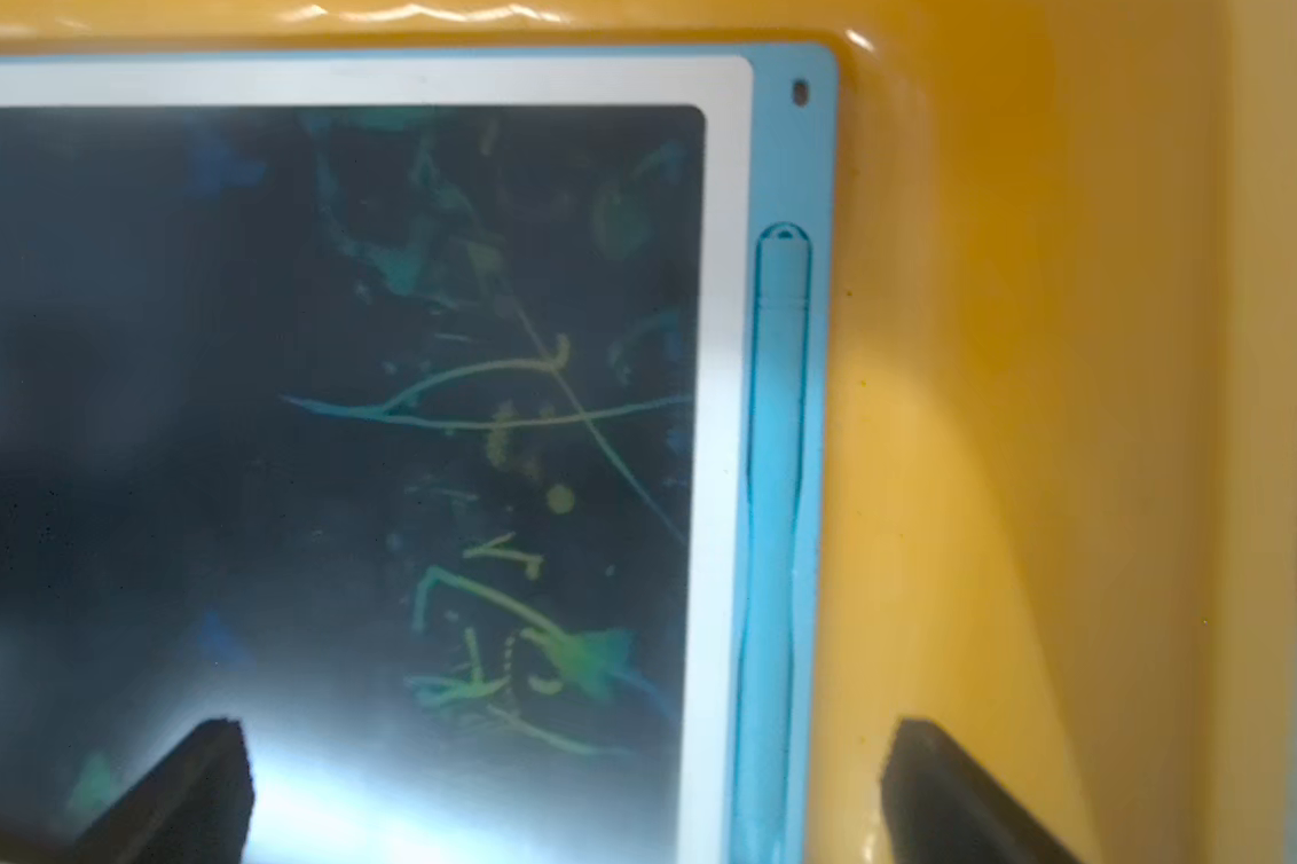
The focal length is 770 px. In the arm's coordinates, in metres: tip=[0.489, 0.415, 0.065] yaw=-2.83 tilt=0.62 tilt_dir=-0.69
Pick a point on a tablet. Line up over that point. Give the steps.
Tablet: at (283, 392)
Spot straight below the gripper: (666, 656)
Offset right in the image ≈ -0.069 m
Offset up in the image ≈ 0.040 m
Image right, in the arm's axes = (cos(yaw), sin(yaw)) = (cos(-2.83), sin(-2.83)) = (-0.952, -0.307)
Image up, in the arm's axes = (-sin(yaw), cos(yaw)) = (0.307, -0.952)
Move = offset right × image right + offset up × image up = -0.069 × (-0.952, -0.307) + 0.040 × (0.307, -0.952) = (0.078, -0.017) m
Goal = tip + move = (0.489, 0.415) + (0.078, -0.017) = (0.567, 0.398) m
Distance to move = √(0.078² + (-0.017)²) = 0.080 m
Lined up already (within 0.02 m)? 0.080 ≥ 0.02, so no
